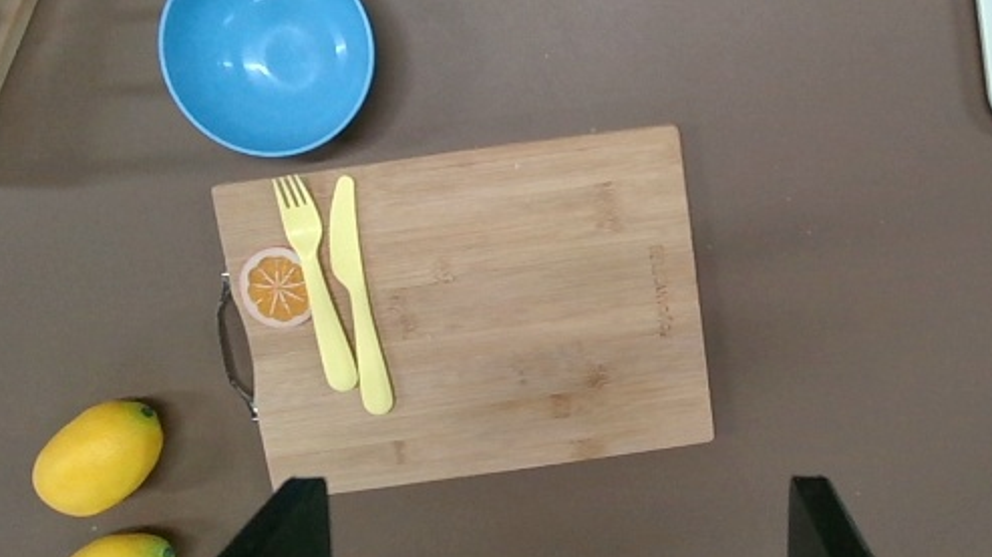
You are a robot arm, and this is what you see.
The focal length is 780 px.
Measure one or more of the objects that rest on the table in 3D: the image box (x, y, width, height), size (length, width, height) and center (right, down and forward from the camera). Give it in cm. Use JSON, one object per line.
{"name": "yellow lemon", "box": [32, 400, 131, 117], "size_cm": [7.2, 6.2, 6.0], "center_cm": [-26.6, 11.7, 60.5]}

